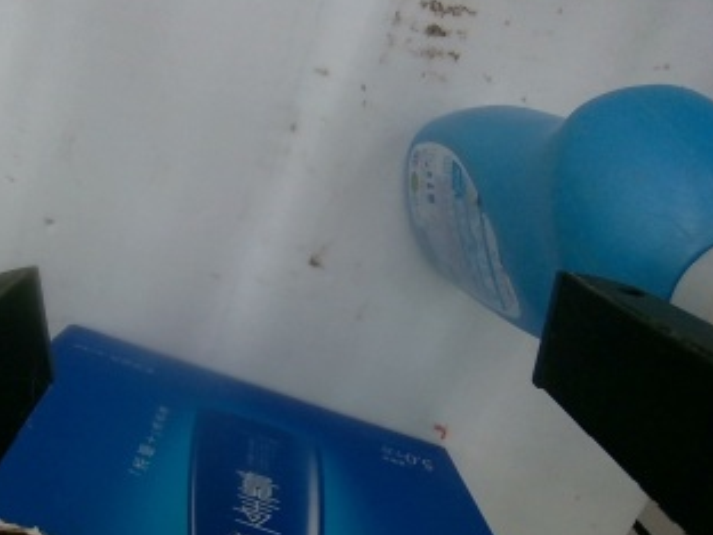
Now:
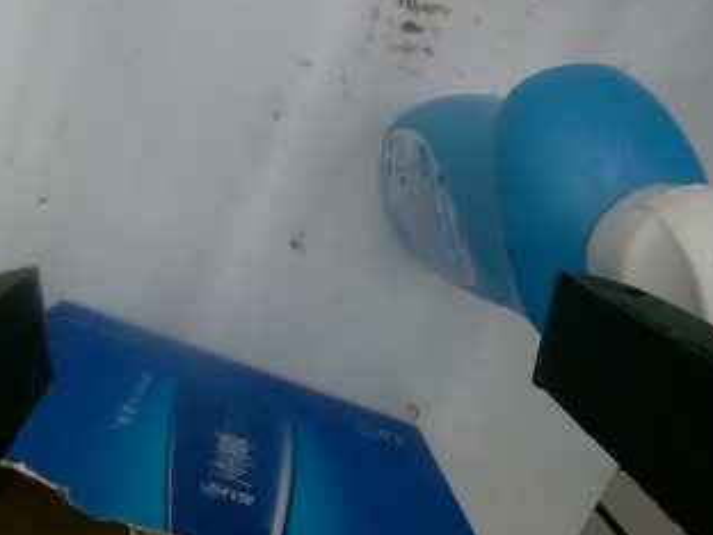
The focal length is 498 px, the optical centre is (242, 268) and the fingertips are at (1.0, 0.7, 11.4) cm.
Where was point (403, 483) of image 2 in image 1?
[435, 517]
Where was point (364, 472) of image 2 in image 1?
[394, 506]
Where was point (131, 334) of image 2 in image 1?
[145, 360]
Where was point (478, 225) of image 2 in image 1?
[525, 257]
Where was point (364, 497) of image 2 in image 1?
out of view
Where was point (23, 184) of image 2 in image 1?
[28, 205]
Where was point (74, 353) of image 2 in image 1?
[86, 386]
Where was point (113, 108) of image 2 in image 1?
[118, 123]
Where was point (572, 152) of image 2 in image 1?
[647, 190]
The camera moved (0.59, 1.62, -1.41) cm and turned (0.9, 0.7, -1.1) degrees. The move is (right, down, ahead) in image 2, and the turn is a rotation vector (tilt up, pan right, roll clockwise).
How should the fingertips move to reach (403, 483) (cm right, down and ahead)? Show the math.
In image 1: (435, 517)
Lens distortion: small
Without the rotation = (435, 517) rotated by (-0.9, -0.7, 1.1) degrees = (425, 529)
Shift in y = 529 − 483 = 46 px
Pixels from centre = 529 − 268 = 261 px
Depth = (focal length × move down − pixels from centre × move ahead) / shift = (498 × 1.62 − 261 × (-1.41)) / 46 = (806.76 − (-368.01)) / 46 = 1174.77 / 46 = 25.5 cm
Right of the camera = (x − centre x) × depth / focal length = (403 − 242) × 25.5 / 498 = 8.2 cm
Down from the camera = (y − centre y) × depth / focal length = (483 − 268) × 25.5 / 498 = 11.0 cm
Offset = (right, down, depth) − fingertips = (8.2, 11.0, 25.5) − (1.0, 0.7, 11.4) = (7.2, 10.3, 14.1) cm
Would the fingertips close on that exact spot? no
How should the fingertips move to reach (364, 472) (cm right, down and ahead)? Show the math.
In image 1: (394, 506)
Lens distortion: small
Without the rotation = (394, 506) rotated by (-0.9, -0.7, 1.1) degrees = (384, 518)
Shift in y = 518 − 472 = 46 px
Pixels from centre = 518 − 268 = 250 px
Depth = (focal length × move down − pixels from centre × move ahead) / shift = (498 × 1.62 − 250 × (-1.41)) / 46 = (806.76 − (-352.5)) / 46 = 1159.26 / 46 = 25.2 cm
Right of the camera = (x − centre x) × depth / focal length = (364 − 242) × 25.2 / 498 = 6.2 cm
Down from the camera = (y − centre y) × depth / focal length = (472 − 268) × 25.2 / 498 = 10.3 cm
Offset = (right, down, depth) − fingertips = (6.2, 10.3, 25.2) − (1.0, 0.7, 11.4) = (5.2, 9.6, 13.8) cm
Would the fingertips close on that exact spot? no
